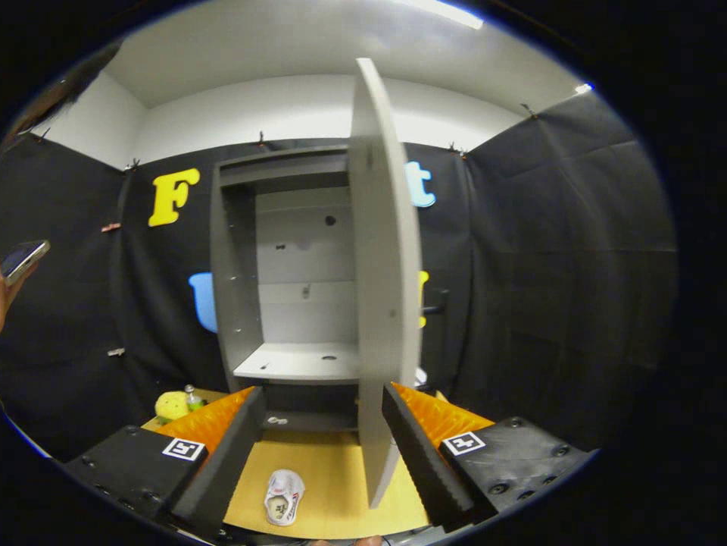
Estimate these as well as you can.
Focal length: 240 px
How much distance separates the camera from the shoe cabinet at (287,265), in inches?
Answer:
30.0
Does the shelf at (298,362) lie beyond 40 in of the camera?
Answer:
No.
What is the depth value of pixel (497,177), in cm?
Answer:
83.0
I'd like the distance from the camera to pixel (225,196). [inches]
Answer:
20.1
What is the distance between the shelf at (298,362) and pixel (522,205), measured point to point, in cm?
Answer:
97.8
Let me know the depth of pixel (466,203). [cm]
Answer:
100.6
